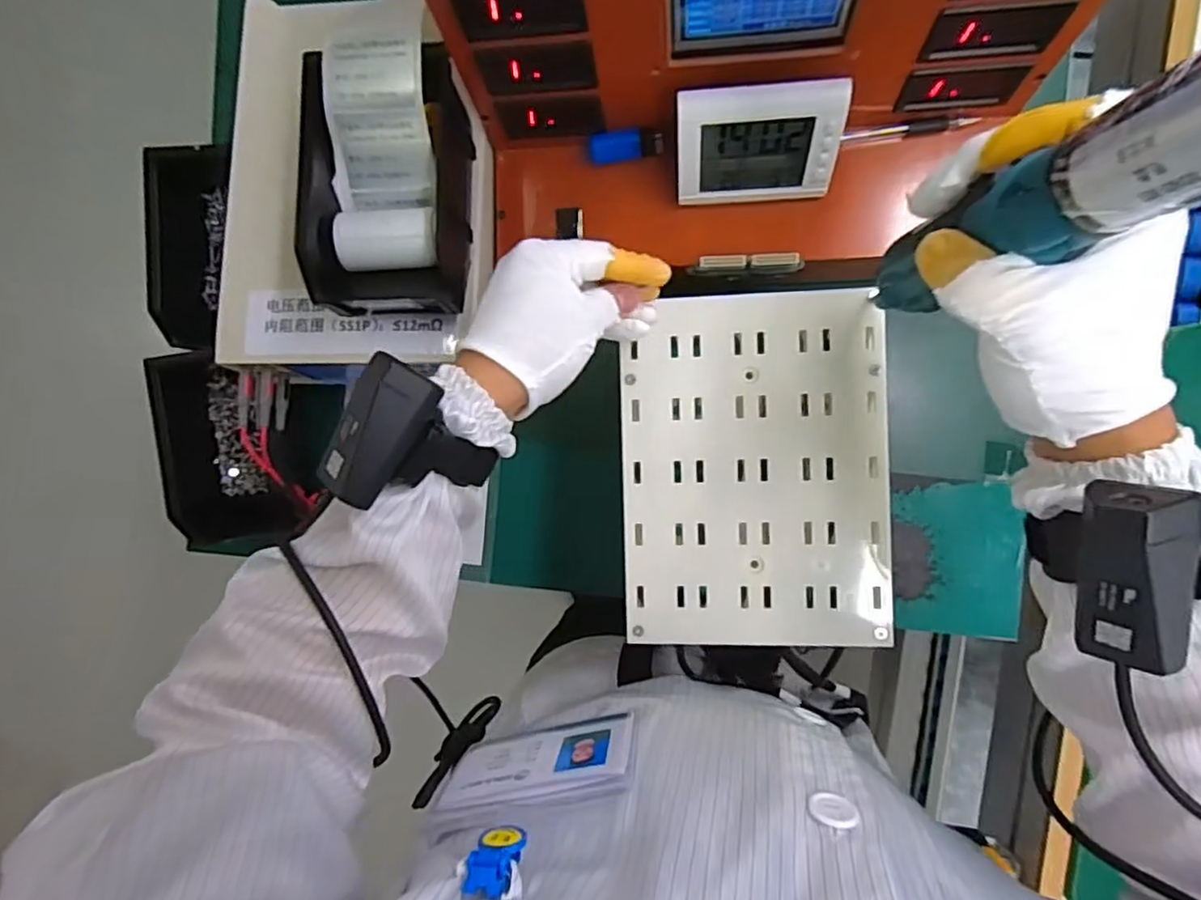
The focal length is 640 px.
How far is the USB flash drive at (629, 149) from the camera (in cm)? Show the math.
Opposite edges: (586, 152), (663, 140)
Real span: about 6.0 cm
Apparent span = sqrt((663 - 586)^2 + (152 - 140)^2) = 78 px
Distance = focal length * real span / apparent span = 640 * 6.0 / 78 = 49.2 cm
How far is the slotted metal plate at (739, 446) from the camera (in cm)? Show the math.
Opposite edges: (756, 294), (756, 645)
Real span: about 23.6 cm
Apparent span = 645 - 294 = 351 px
Distance = focal length * real span / apparent span = 640 * 23.6 / 351 = 43.0 cm
